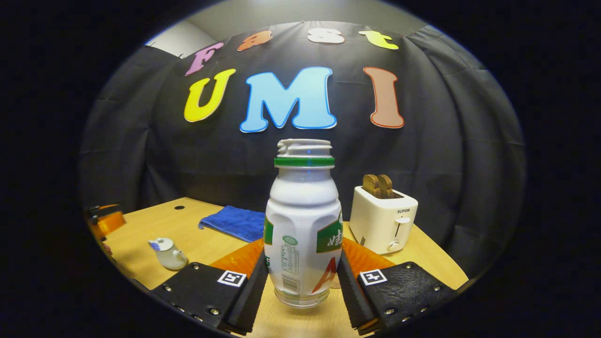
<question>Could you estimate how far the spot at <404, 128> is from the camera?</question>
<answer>44 centimetres</answer>
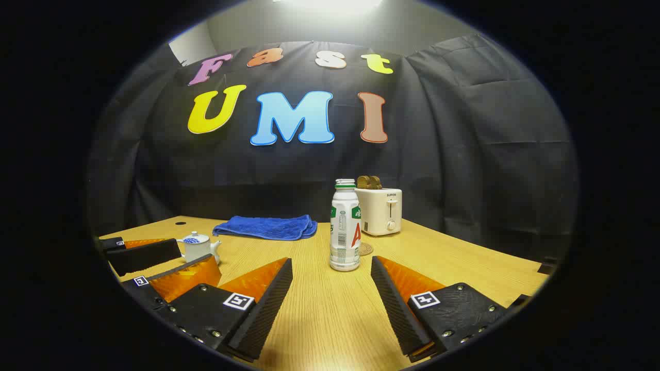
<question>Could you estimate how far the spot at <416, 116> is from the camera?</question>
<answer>70 centimetres</answer>
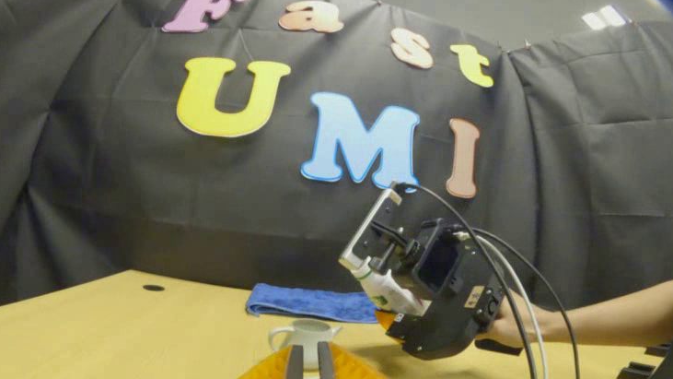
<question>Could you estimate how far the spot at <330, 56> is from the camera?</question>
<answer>105 centimetres</answer>
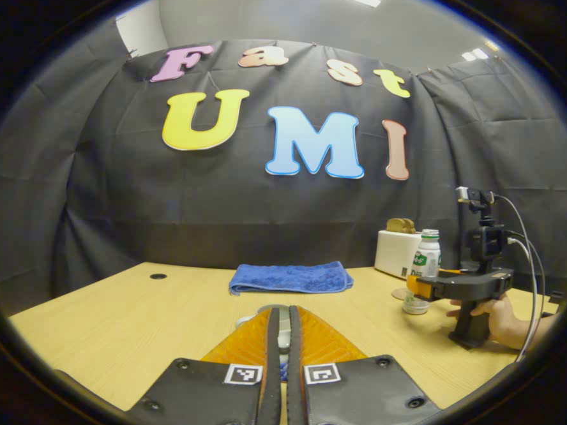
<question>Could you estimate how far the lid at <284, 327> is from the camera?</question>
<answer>9 centimetres</answer>
